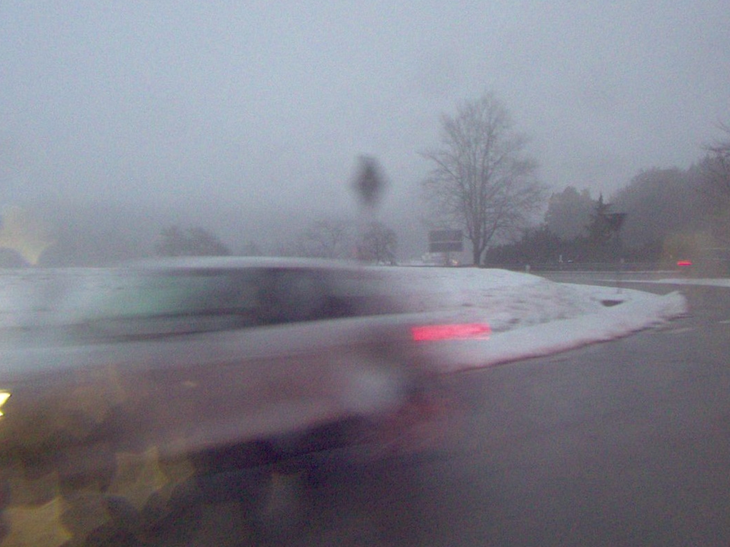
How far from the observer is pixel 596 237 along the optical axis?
7411 cm

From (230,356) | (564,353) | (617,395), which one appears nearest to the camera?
(230,356)

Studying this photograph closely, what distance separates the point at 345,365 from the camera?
15.1 feet

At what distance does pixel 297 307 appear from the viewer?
4505mm

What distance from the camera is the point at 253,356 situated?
4.20 metres

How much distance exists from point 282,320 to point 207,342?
0.46m

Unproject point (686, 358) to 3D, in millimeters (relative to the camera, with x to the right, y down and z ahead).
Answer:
(4836, 1220, 10299)

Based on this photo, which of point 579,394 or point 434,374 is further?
point 579,394

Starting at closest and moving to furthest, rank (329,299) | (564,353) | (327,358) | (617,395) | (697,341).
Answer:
(327,358), (329,299), (617,395), (564,353), (697,341)

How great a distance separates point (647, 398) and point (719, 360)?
3267 millimetres

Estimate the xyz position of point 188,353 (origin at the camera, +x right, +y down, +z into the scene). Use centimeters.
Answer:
(-102, 44, 397)

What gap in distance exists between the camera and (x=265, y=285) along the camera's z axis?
4.44 meters

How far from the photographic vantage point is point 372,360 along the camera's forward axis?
476 cm

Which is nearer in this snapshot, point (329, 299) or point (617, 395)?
point (329, 299)

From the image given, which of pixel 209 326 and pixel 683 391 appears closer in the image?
pixel 209 326

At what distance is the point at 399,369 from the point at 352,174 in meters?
4.73

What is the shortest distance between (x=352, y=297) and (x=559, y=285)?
728 inches

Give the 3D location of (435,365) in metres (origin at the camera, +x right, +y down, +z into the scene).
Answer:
(0.52, 0.66, 5.10)

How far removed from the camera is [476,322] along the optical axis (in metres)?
5.49

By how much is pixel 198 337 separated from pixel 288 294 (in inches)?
25.0

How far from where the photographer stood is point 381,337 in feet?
15.9

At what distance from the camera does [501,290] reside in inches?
697

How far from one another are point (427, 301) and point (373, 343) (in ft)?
2.29
